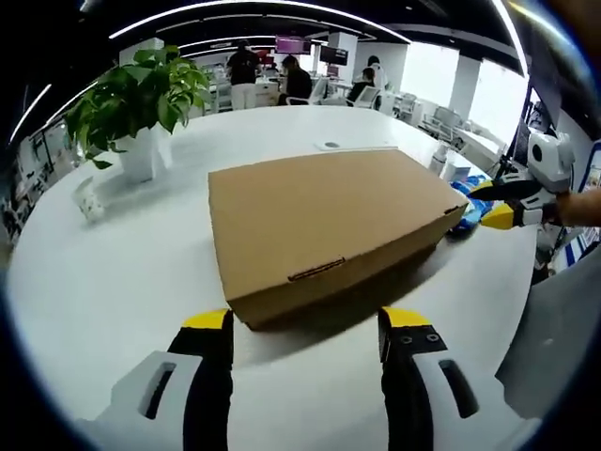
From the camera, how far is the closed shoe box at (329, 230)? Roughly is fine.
About 14cm
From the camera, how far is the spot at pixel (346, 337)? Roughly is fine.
About 17cm
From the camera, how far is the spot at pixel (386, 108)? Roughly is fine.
About 351cm
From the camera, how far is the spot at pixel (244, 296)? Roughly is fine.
About 11cm
